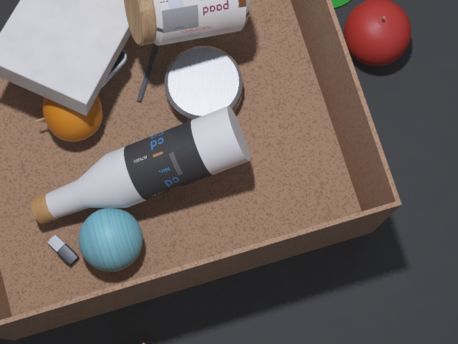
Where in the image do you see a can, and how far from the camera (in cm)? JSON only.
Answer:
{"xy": [202, 82], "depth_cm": 97.4}

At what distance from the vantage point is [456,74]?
3.335 ft

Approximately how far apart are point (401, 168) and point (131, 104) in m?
0.31

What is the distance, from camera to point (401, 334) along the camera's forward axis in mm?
955

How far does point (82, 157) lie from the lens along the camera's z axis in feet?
3.26

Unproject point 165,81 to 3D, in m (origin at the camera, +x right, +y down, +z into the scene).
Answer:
(-0.069, -0.098, 0.977)

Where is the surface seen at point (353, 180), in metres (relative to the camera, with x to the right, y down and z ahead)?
(0.135, 0.009, 0.972)

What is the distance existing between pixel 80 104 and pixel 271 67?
23.2 centimetres

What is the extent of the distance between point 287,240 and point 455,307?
0.828 feet

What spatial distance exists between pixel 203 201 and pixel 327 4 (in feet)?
0.85

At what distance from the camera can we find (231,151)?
89.0 cm

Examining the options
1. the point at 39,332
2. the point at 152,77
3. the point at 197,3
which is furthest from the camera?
the point at 152,77

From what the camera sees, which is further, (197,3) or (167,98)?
(167,98)

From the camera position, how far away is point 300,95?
1008 millimetres

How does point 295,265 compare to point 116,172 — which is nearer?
point 116,172

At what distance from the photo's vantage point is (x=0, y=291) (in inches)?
36.80

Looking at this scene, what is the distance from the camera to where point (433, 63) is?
3.344 ft

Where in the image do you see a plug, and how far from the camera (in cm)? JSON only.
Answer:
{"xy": [64, 250], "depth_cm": 95.8}

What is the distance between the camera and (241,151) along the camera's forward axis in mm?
891
